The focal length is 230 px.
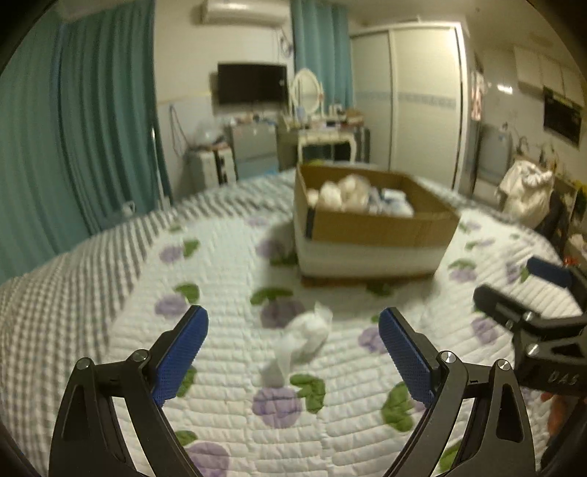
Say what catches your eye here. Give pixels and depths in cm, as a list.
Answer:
- cardboard box (371, 228): 23.0 cm

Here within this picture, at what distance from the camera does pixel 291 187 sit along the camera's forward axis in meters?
0.545

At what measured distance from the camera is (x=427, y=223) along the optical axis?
0.761 ft

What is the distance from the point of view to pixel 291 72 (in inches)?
72.30

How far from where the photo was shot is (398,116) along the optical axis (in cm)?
195.2

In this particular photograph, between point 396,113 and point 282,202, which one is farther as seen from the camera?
point 396,113

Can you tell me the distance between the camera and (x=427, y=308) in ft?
0.779

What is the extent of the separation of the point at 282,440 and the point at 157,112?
2.118m

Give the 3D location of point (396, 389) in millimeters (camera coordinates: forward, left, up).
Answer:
(154, -92, -125)

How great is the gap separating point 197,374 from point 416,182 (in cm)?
43.0

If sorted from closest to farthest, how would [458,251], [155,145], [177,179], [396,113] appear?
[458,251] < [155,145] < [177,179] < [396,113]

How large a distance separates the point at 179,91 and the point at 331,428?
217.5cm

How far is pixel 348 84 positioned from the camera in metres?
2.187

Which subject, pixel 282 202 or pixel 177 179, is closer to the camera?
pixel 282 202

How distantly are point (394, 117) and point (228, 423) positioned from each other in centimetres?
270.7

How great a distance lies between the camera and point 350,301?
0.865 feet

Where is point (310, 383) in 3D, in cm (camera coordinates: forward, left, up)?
(18.1, -1.7, -12.5)

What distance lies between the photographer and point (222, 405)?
6.46 inches
